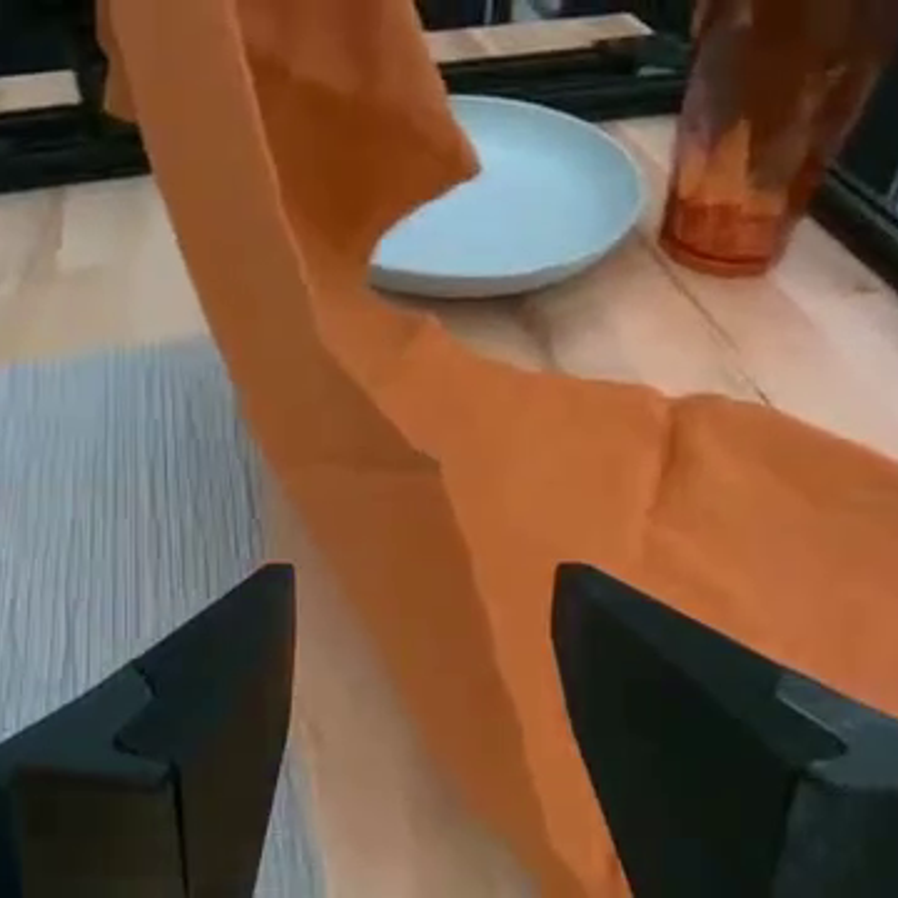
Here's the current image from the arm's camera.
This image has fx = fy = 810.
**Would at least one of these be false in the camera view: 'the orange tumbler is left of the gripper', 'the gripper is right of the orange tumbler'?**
Yes

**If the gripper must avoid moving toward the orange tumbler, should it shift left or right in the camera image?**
Left

